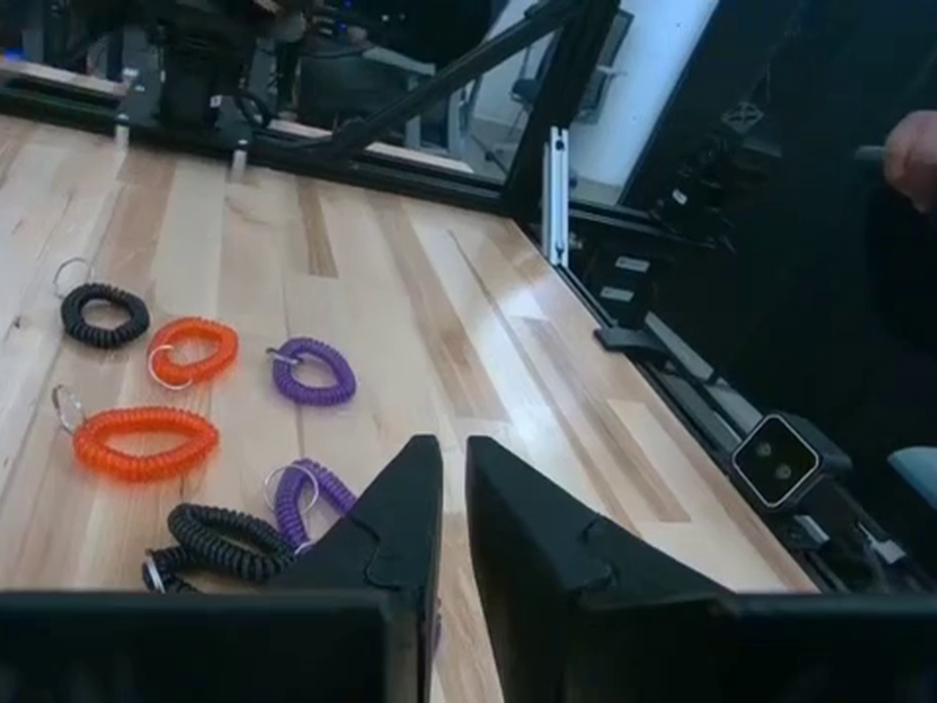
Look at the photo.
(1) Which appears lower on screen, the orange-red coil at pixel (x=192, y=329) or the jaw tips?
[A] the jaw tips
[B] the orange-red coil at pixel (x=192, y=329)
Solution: [A]
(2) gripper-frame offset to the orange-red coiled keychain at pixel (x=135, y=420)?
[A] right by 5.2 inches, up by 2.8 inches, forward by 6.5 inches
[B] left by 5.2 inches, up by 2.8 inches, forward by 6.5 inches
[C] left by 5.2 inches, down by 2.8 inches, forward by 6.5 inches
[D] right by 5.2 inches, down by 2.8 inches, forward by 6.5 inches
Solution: [C]
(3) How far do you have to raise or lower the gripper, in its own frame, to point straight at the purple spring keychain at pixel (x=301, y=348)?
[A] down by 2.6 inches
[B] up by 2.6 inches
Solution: [A]
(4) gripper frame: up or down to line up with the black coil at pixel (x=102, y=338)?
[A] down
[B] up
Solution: [A]
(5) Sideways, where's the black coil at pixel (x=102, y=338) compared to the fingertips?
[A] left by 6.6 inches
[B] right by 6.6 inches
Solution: [A]
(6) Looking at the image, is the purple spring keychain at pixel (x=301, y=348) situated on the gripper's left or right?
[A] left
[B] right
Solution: [A]
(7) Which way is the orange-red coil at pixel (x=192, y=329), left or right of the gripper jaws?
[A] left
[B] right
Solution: [A]
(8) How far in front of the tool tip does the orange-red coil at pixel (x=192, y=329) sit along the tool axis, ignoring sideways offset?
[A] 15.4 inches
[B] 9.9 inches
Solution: [B]
